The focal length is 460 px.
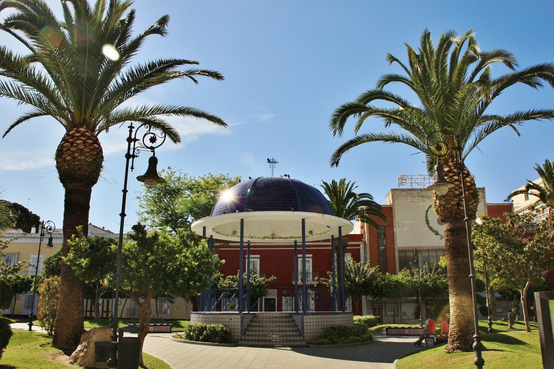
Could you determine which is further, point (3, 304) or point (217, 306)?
point (217, 306)

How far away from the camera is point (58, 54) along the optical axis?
46.7 ft

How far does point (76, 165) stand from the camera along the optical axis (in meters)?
13.9

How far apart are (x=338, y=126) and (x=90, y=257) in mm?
9545

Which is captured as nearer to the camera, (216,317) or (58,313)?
(58,313)

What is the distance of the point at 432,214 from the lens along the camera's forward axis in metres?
43.3

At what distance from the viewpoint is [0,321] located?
32.6 feet

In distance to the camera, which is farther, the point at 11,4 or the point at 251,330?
the point at 251,330

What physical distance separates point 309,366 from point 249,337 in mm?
5201

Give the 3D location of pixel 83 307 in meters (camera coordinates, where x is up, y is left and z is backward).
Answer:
(-3.72, 5.87, -13.91)

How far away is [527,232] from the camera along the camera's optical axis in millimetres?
23750

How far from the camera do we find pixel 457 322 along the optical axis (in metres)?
13.7

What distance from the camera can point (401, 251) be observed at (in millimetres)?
42844

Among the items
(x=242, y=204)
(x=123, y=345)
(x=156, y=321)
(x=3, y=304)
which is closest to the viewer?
(x=123, y=345)

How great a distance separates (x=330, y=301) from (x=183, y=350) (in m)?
10.5

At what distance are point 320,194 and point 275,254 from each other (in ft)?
64.5

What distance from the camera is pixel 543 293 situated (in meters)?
9.12

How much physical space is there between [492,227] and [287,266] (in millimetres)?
21324

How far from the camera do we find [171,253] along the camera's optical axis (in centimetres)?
1301

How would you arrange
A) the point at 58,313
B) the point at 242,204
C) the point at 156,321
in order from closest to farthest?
the point at 58,313
the point at 242,204
the point at 156,321

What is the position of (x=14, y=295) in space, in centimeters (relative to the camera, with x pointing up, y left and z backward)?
(-863, 2044, -3578)

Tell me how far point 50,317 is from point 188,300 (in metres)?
19.1

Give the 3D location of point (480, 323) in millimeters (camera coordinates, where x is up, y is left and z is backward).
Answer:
(-7811, -11398, -25734)
